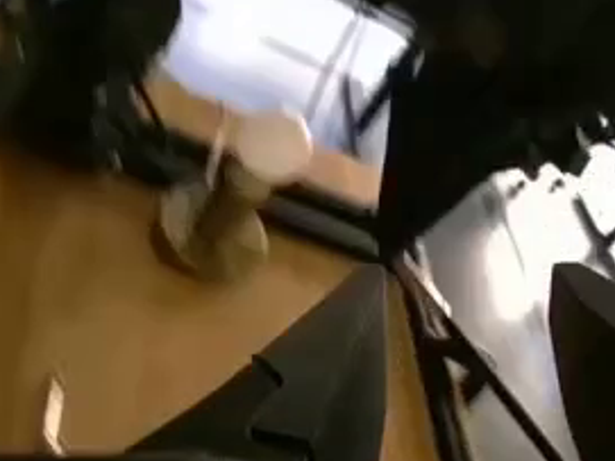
In this picture, how far from the camera is the spot at pixel (x=41, y=380)? Answer in meters. I'd say 0.497 m.
what is distance of the spot at pixel (x=436, y=455) to the camera
Answer in meters. The camera is 0.616 m from the spot at pixel (x=436, y=455).
Order the spot at pixel (x=309, y=416) and the spot at pixel (x=178, y=205) by distance to the camera: which is closest? I'd say the spot at pixel (x=309, y=416).
